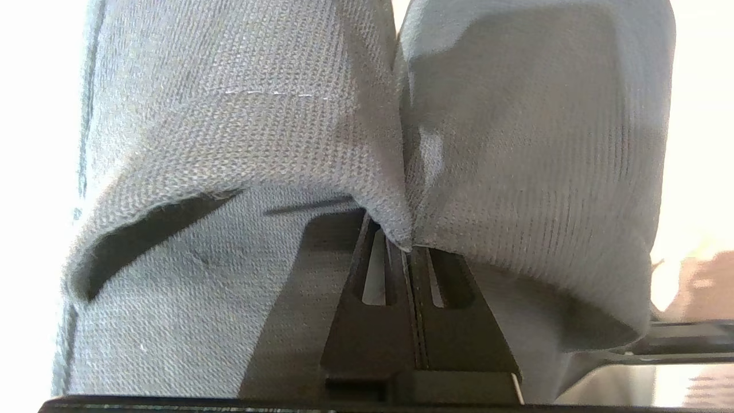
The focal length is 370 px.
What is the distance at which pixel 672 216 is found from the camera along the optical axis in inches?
23.62

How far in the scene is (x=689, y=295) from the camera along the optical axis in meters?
0.627

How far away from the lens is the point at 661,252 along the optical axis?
0.614 meters

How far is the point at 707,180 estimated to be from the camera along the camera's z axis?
1.922 ft

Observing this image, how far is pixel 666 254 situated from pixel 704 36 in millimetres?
335

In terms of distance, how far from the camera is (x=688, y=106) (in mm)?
563

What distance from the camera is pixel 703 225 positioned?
60.1 centimetres

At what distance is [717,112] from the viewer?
563 millimetres

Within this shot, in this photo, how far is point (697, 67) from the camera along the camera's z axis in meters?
0.551

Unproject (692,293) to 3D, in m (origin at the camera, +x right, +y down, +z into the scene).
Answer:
(0.551, 0.139, 0.626)

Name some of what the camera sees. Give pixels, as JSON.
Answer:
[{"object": "slippers", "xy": [241, 132]}]

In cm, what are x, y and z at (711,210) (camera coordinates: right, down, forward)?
(55.5, -0.3, 59.5)
